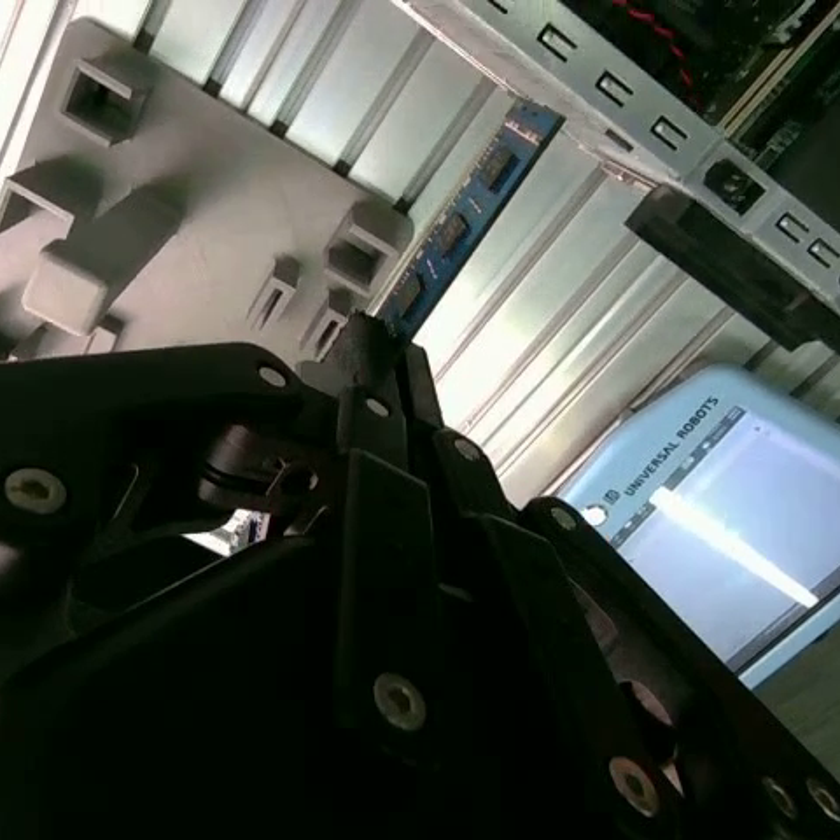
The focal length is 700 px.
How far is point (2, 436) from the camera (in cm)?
7.8
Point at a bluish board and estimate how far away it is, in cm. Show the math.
Pixel: (483, 203)
Edge pixels: (397, 327), (542, 107)
Span in pixels = √((542 - 397)² + (327 - 107)²) = 263 px
Actual span ≈ 5.7 cm
Depth = focal length · actual span / span in pixels = 700 · 5.7 / 263 = 15.2 cm
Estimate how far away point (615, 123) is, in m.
0.205
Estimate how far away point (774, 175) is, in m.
0.352
